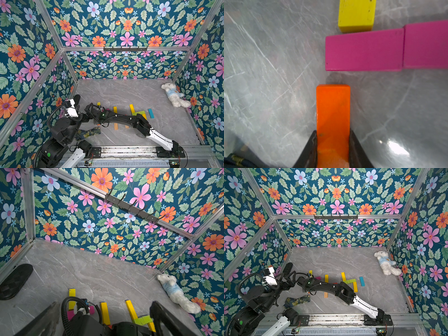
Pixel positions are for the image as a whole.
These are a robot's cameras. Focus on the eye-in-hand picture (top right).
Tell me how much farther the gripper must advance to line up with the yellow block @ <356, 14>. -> 22 millimetres
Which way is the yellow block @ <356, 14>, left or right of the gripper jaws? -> right
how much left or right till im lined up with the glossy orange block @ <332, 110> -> right by 2 millimetres
